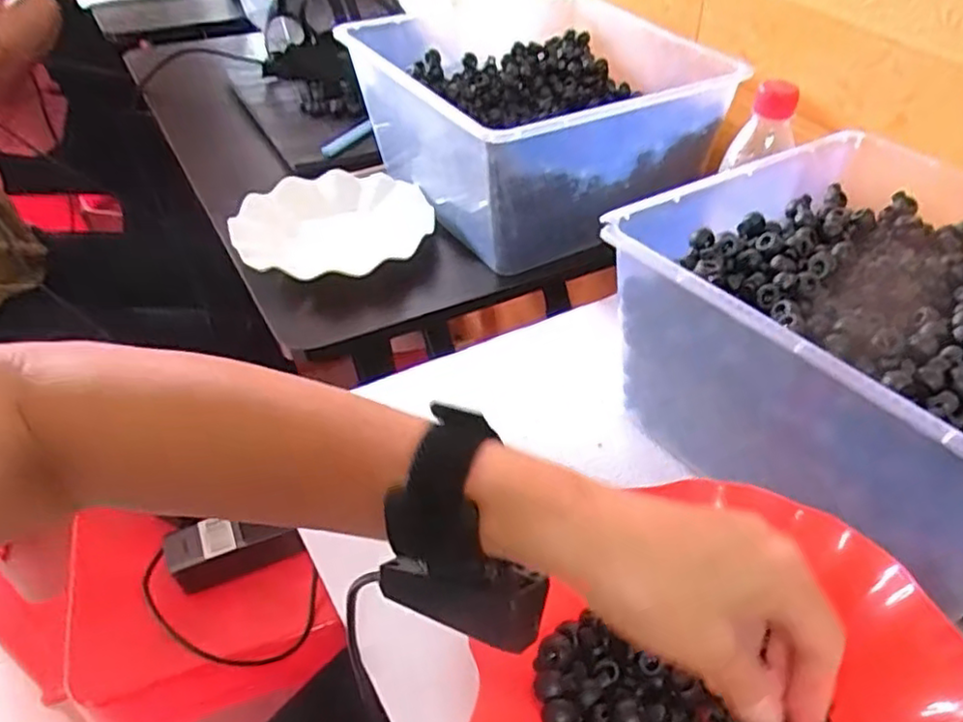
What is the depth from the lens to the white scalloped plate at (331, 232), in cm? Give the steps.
Opposite edges: (228, 232), (435, 217)
Actual span across the view ~ 20.7 cm
Apparent span = sqrt((435 - 228)**2 + (232 - 217)**2) = 208 px
Focal length ~ 670 px
Distance = focal length * actual span / apparent span = 670 * 20.7 / 208 = 66.7 cm
